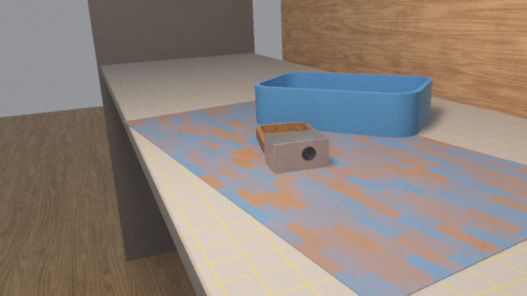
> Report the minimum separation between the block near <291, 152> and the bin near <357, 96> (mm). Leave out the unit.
111
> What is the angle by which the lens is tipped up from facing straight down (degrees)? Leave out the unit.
73
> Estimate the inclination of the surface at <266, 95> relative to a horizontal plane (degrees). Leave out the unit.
90
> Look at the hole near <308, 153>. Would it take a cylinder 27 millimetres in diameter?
Nope.
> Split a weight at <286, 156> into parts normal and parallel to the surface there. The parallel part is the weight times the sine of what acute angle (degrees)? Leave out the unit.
90
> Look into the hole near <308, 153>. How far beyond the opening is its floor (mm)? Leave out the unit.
21
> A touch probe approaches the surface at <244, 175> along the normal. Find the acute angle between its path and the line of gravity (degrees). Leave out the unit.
0
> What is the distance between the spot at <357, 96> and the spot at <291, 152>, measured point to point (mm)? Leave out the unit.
178
